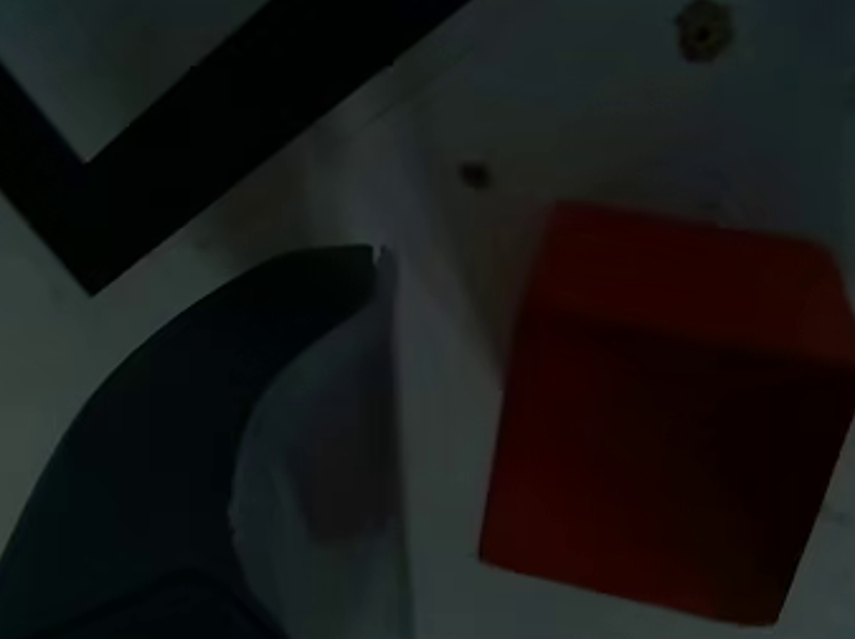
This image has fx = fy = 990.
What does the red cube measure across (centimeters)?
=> 3.7
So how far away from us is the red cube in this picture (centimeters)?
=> 11.0
